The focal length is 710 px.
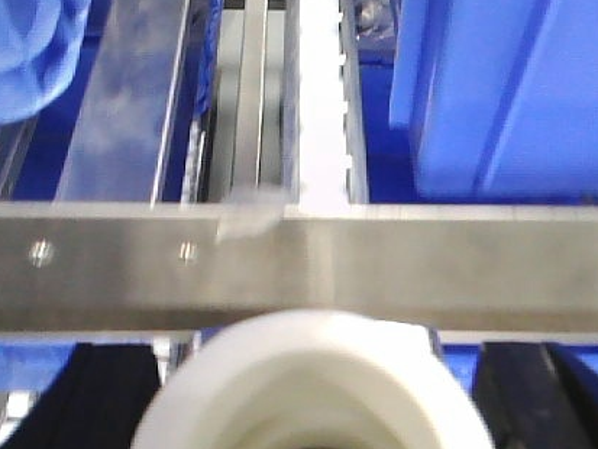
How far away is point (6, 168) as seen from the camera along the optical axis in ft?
1.097

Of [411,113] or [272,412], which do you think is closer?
[272,412]

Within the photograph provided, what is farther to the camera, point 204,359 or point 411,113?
point 411,113

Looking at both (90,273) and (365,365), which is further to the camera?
(90,273)

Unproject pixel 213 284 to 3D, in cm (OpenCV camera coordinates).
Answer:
(-3.4, 2.4, 28.6)

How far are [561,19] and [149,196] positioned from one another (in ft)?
0.517

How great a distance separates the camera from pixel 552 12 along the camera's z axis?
214 millimetres

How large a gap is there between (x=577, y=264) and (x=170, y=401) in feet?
0.830

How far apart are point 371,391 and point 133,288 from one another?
207 mm

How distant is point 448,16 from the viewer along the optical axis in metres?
0.227

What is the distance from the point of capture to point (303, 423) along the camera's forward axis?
97 mm

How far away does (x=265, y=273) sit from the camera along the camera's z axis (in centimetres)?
28.6

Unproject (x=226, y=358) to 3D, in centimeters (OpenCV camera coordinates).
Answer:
(-0.9, 1.7, 9.4)

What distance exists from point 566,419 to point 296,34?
343 millimetres

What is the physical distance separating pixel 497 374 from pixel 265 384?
0.031m

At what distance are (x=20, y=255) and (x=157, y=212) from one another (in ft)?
0.190

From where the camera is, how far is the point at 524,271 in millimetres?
304

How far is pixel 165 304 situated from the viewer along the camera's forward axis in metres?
0.288

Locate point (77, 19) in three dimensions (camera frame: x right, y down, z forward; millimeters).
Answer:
(-102, -95, 329)

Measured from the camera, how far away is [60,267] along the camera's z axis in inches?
11.38

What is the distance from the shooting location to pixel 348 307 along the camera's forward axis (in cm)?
29.3
